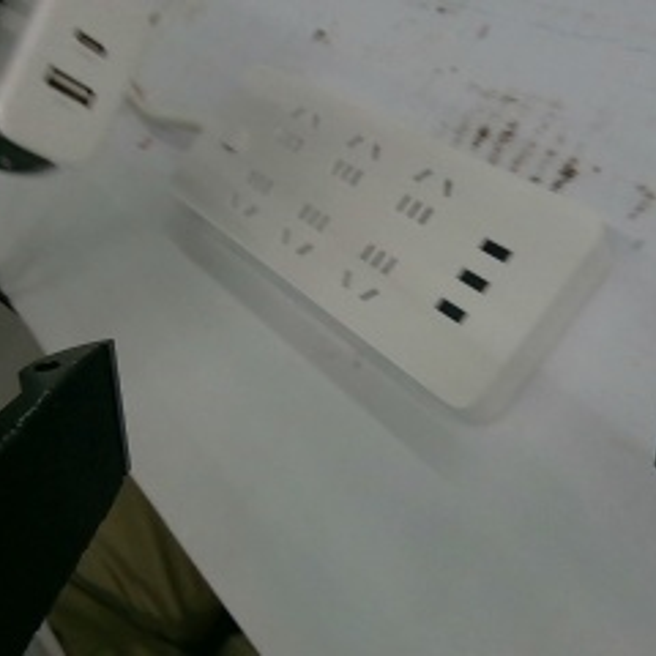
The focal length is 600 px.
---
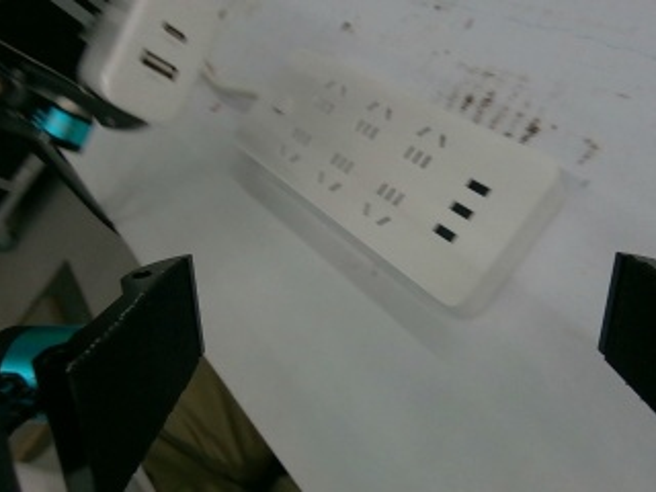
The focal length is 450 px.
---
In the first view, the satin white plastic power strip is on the right.
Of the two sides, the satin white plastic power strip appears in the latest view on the right.
